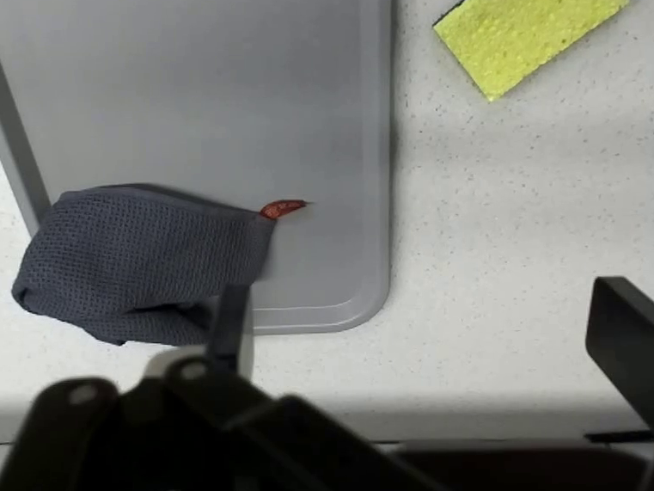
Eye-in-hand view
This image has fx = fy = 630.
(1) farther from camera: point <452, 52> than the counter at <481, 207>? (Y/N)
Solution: N.
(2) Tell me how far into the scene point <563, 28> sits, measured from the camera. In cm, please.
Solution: 43.4
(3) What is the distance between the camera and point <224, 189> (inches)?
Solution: 20.3
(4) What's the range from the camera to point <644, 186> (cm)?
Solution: 52.4
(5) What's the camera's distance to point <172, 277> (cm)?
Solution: 51.4
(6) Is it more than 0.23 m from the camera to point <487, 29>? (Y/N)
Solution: Y.
